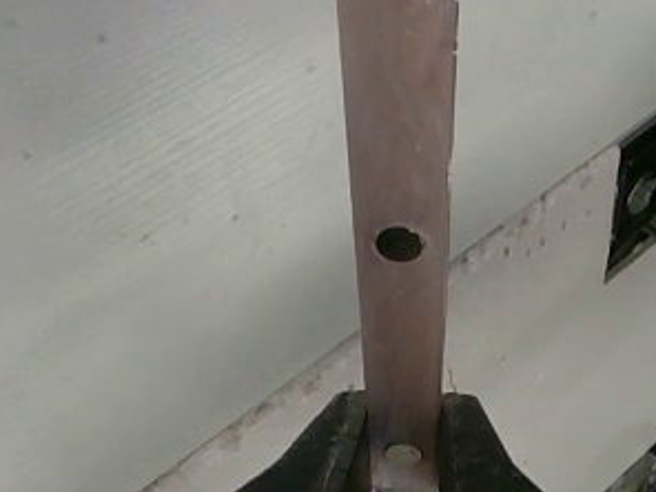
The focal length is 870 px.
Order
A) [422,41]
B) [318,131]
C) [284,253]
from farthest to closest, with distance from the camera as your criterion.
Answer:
[284,253] > [318,131] > [422,41]

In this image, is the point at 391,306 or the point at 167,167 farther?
the point at 167,167

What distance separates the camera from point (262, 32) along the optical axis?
0.286m

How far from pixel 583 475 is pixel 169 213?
23.96 inches

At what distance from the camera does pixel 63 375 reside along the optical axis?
31.4 centimetres

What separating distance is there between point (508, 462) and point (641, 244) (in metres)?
0.498

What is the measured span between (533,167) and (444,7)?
354mm

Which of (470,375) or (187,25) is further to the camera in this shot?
(470,375)

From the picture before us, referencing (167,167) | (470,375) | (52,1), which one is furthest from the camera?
(470,375)

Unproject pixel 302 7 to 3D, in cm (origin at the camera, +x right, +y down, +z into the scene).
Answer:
(-0.7, -7.7, 29.1)

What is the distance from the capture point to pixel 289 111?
1.021 feet

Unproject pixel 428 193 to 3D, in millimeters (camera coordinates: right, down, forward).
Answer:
(12, -6, 104)

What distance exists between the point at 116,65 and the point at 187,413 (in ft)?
0.530

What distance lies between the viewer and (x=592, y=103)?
435 millimetres

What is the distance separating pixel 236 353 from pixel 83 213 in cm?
10.7

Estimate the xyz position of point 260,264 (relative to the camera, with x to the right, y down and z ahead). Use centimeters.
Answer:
(-2.6, 0.8, 34.5)

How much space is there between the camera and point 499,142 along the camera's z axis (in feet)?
1.319

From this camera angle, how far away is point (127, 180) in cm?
28.5

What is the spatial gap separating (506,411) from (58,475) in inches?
12.94

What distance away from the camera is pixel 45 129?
25.9 centimetres

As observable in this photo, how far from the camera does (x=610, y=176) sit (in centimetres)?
48.5

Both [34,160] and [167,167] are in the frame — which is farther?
[167,167]

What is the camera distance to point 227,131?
0.299 metres
